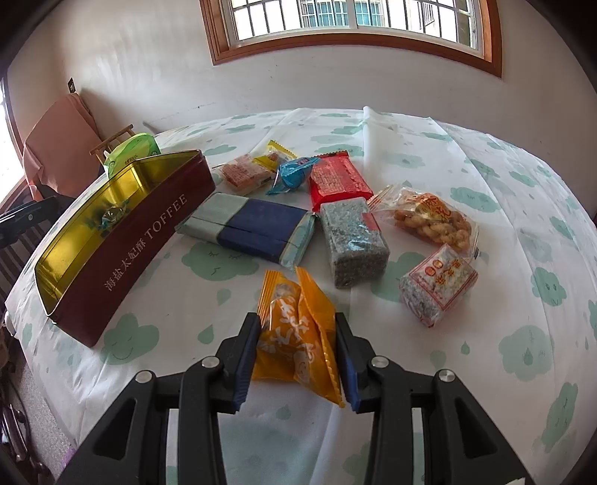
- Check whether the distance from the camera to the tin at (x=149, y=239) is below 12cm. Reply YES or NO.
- NO.
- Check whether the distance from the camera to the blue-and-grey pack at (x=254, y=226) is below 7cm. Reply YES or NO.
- NO.
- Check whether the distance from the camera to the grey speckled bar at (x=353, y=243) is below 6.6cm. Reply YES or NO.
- NO.
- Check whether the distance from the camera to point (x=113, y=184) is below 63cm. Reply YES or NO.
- YES.
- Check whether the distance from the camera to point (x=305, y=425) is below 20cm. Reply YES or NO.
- YES.
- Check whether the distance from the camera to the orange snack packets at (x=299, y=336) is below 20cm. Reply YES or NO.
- YES.
